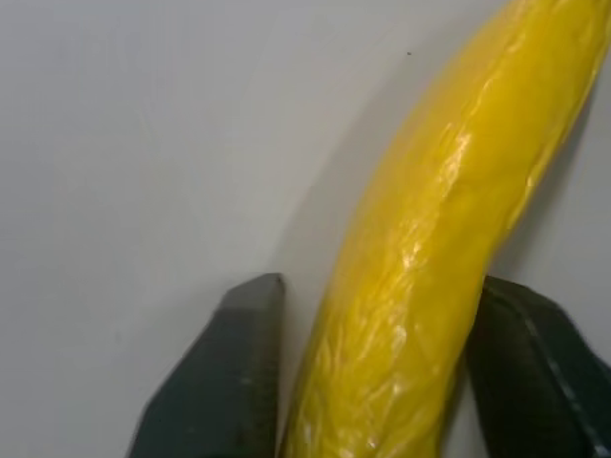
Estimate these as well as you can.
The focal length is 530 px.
What's the distance between point x=381, y=193 and the banana at x=446, y=264? Measure in centimetres. They're about 1.6 cm apart.
is the camera less than 7 cm away from point x=189, y=196
Yes or no? no
What's the camera depth reading for the banana at x=446, y=264? Measure in centimetres. I'd estimate 7.5 cm.
For this image, determine the depth of point x=484, y=303. Measure in centimetres. The camera is 8.4 cm from point x=484, y=303.
Given 7 cm, is point x=303, y=113 nearer the camera than that? Yes or no? no
What distance is there between point x=484, y=113 and point x=484, y=303? Measure in centimetres. Approximately 3.0 cm.
I want to know how far point x=390, y=355 is from point x=296, y=395. Measure in centimetres. ~1.6 cm
Give an estimate of the distance between point x=189, y=196 and point x=303, y=113. Measure in centimetres. 2.9 cm or so.
